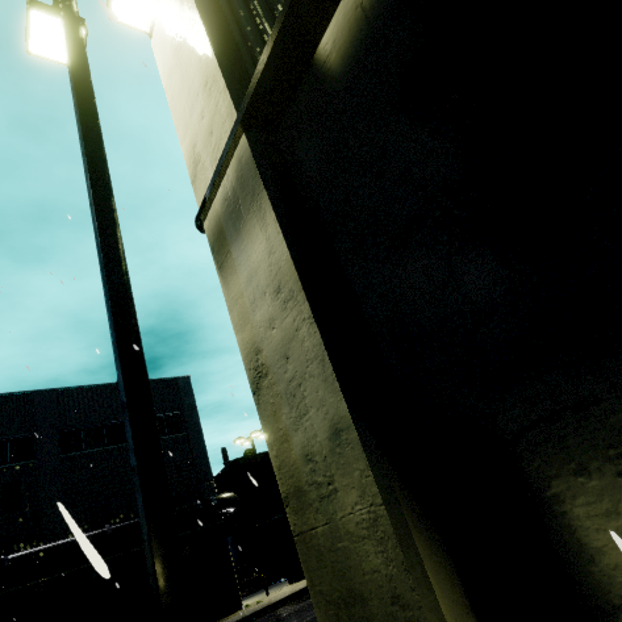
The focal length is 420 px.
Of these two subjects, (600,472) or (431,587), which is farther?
(431,587)

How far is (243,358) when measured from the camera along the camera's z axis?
2967 millimetres

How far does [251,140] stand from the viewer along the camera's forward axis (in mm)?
2893

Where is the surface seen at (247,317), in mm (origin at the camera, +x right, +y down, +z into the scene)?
(-419, 58, 2912)

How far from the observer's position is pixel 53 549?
2043 cm

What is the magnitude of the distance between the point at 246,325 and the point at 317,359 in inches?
33.5

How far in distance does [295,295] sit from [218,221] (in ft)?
3.97

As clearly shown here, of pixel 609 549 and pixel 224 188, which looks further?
pixel 224 188

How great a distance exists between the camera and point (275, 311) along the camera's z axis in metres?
2.60

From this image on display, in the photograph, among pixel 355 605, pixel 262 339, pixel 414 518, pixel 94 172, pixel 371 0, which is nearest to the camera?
pixel 414 518

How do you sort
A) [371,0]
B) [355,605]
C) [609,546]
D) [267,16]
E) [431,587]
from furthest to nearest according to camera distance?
[267,16], [371,0], [355,605], [431,587], [609,546]

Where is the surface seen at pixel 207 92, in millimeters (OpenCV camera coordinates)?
(-788, -1673, 3453)

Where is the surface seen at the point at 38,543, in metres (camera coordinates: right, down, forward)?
(-13.54, 11.75, 21.49)

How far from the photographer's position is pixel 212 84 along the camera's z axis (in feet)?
11.0

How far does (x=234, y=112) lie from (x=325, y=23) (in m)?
0.86

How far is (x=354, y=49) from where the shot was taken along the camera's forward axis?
2.32 metres

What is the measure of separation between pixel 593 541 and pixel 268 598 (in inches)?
1069

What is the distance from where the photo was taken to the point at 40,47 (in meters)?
6.60

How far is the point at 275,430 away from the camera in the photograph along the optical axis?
261 centimetres

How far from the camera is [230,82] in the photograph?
3164mm

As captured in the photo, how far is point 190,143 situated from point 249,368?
210 cm

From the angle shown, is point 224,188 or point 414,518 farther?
point 224,188

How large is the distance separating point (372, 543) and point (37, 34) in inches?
309
